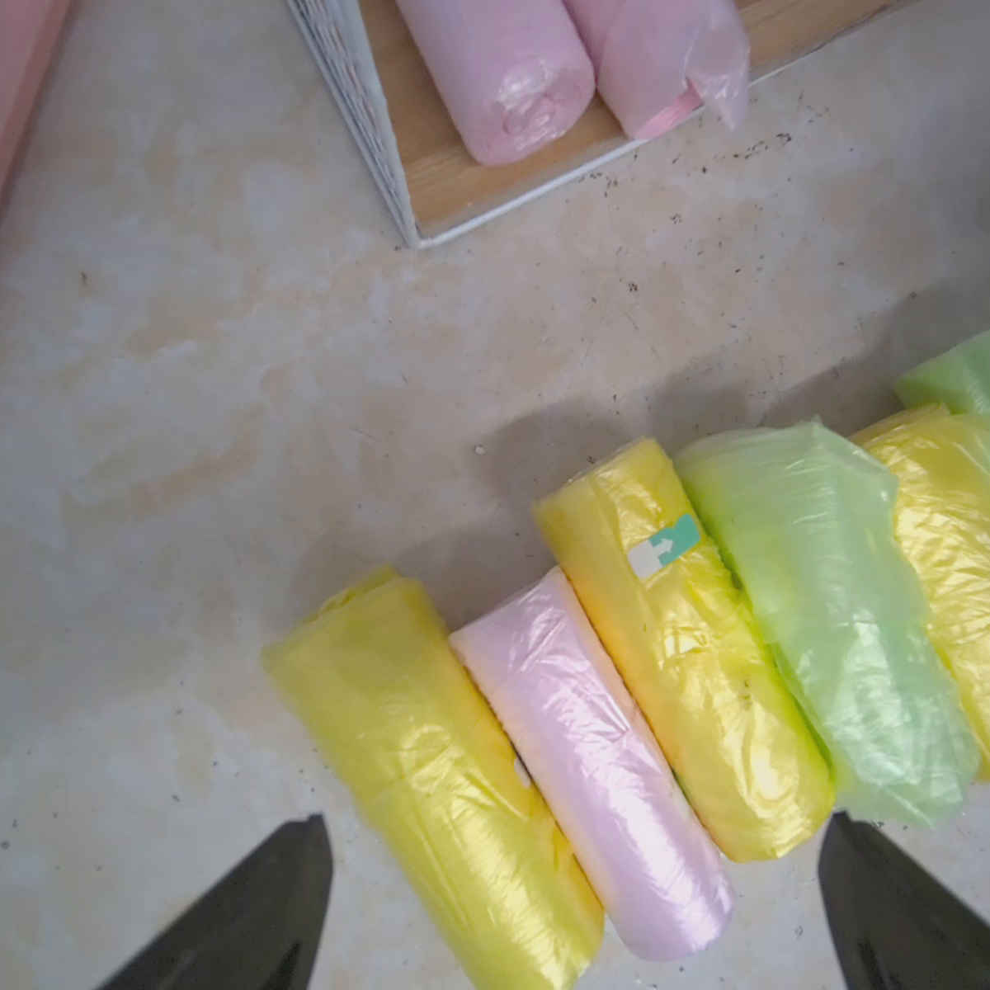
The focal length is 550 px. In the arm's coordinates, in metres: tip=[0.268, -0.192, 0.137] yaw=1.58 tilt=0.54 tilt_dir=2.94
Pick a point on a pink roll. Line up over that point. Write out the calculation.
Pink roll: at (537, 662)
Spot straight below the gripper: (527, 709)
Gap right in the image ≈ 0.003 m
Gap up in the image ≈ 0.014 m
Image right, in the arm's axes = (cos(yaw), sin(yaw)) = (cos(1.58), sin(1.58)) = (-0.009, 1.000)
Image up, in the arm's axes = (-sin(yaw), cos(yaw)) = (-1.000, -0.009)
Move = gap right × image right + gap up × image up = 0.003 × (-0.009, 1.000) + 0.014 × (-1.000, -0.009) = (-0.014, 0.003) m
Target = tip + move = (0.268, -0.192) + (-0.014, 0.003) = (0.254, -0.189) m
Length of the move = √((-0.014)² + 0.003²) = 0.014 m
Lined up already (within 0.02 m)? 0.014 < 0.02, so yes
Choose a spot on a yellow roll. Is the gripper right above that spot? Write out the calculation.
Yellow roll: at (367, 671)
Spot straight below the gripper: (527, 709)
Gap right in the image ≈ -0.049 m
Gap up in the image ≈ 0.013 m
Image right, in the arm's axes = (cos(yaw), sin(yaw)) = (cos(1.58), sin(1.58)) = (-0.009, 1.000)
Image up, in the arm's axes = (-sin(yaw), cos(yaw)) = (-1.000, -0.009)
Move = gap right × image right + gap up × image up = -0.049 × (-0.009, 1.000) + 0.013 × (-1.000, -0.009) = (-0.013, -0.049) m
Target = tip + move = (0.268, -0.192) + (-0.013, -0.049) = (0.255, -0.241) m
Length of the move = √((-0.013)² + (-0.049)²) = 0.051 m
Lined up (within 0.02 m)? 0.051 ≥ 0.02, so no
